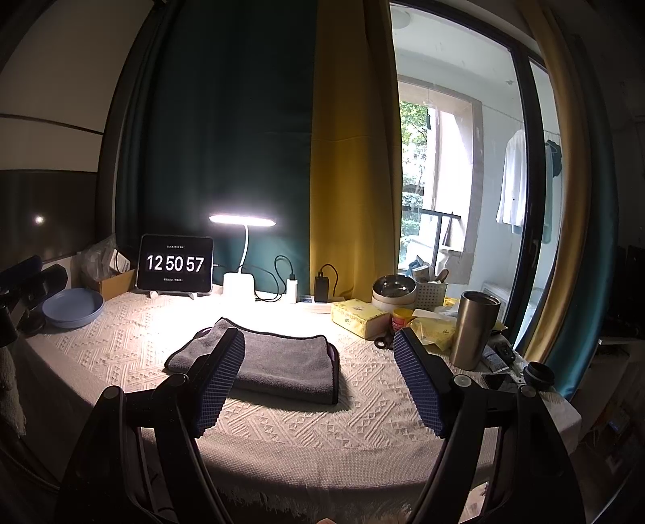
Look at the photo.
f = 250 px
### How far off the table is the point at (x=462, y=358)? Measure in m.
0.030 m

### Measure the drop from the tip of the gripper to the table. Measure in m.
0.222 m

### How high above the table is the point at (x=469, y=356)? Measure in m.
0.041 m

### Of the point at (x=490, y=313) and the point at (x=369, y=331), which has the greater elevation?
the point at (x=490, y=313)

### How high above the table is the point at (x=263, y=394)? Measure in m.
0.000 m

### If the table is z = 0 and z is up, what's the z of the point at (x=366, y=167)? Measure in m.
0.411 m

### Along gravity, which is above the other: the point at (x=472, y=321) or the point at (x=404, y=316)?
the point at (x=472, y=321)

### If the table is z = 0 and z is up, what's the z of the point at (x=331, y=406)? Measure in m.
0.000 m

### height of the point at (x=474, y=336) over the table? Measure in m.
0.087 m

